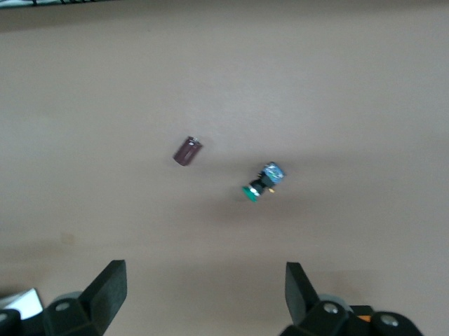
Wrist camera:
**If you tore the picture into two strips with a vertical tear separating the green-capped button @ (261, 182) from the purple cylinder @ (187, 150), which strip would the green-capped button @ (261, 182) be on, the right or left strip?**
right

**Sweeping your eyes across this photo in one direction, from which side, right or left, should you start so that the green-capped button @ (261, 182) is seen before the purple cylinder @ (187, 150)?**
right

